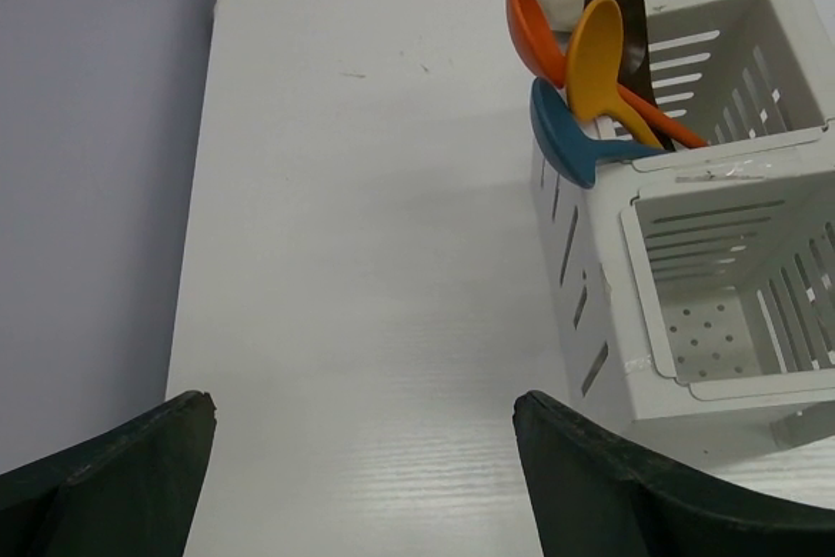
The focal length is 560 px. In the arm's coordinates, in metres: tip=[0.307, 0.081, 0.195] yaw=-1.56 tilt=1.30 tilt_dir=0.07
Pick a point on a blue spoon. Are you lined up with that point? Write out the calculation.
Blue spoon: pixel (575, 154)
Where the gripper would land if it went straight down: (437, 488)
Gap right in the picture ~ 0.069 m
Gap up in the picture ~ 0.087 m
Picture right, in the arm's axes = (cos(yaw), sin(yaw)) = (cos(-1.56), sin(-1.56)) = (0.011, -1.000)
Picture up, in the arm's axes = (-sin(yaw), cos(yaw)) = (1.000, 0.011)
Move = gap right * picture right + gap up * picture up = 0.069 * (0.011, -1.000) + 0.087 * (1.000, 0.011) = (0.088, -0.068) m
New position = tip + move = (0.307, 0.081) + (0.088, -0.068) = (0.395, 0.013) m
Distance to move = sqrt(0.088**2 + (-0.068)**2) = 0.111 m
Lined up (within 0.02 m)? 0.111 >= 0.02, so no
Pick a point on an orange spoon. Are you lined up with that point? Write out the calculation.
Orange spoon: pixel (535, 42)
Where the gripper would land if it went straight down: (437, 488)
Gap right in the picture ~ 0.059 m
Gap up in the picture ~ 0.123 m
Picture right, in the arm's axes = (cos(yaw), sin(yaw)) = (cos(-1.56), sin(-1.56)) = (0.011, -1.000)
Picture up, in the arm's axes = (-sin(yaw), cos(yaw)) = (1.000, 0.011)
Move = gap right * picture right + gap up * picture up = 0.059 * (0.011, -1.000) + 0.123 * (1.000, 0.011) = (0.124, -0.058) m
New position = tip + move = (0.307, 0.081) + (0.124, -0.058) = (0.431, 0.023) m
Distance to move = sqrt(0.124**2 + (-0.058)**2) = 0.137 m
Lined up (within 0.02 m)? 0.137 >= 0.02, so no
